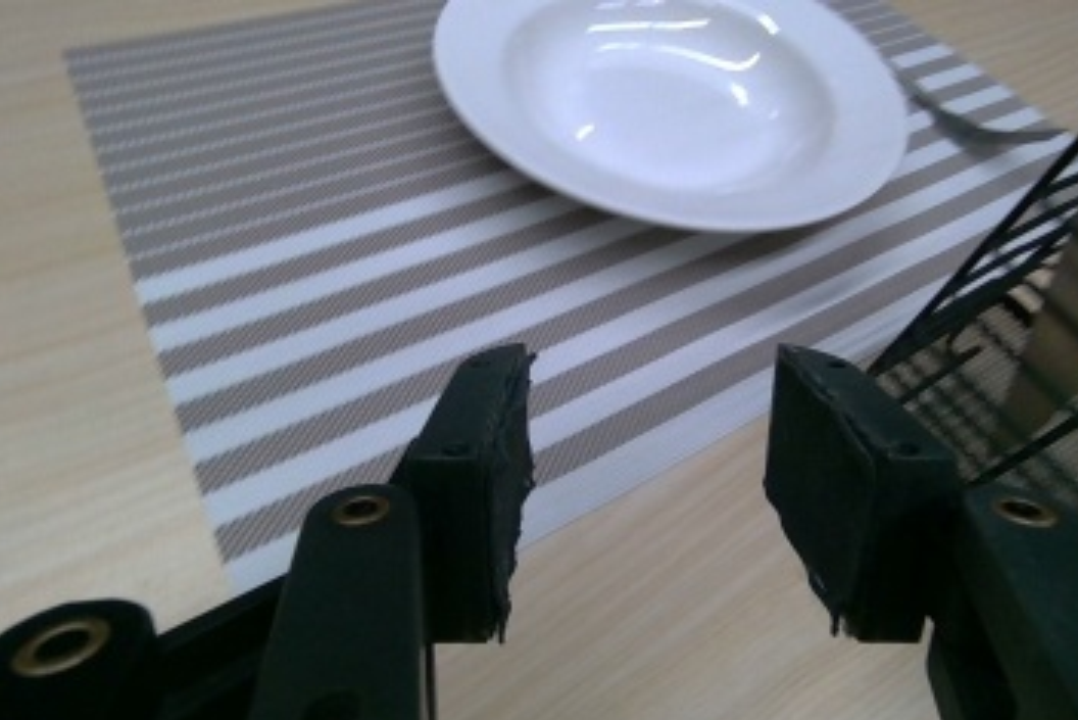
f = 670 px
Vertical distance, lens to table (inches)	7.7
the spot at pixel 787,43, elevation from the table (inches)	1.1
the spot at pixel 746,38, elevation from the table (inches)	0.8
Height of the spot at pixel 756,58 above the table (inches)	0.7
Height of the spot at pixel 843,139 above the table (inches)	1.1
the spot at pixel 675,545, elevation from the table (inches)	0.0
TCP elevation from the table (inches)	4.0
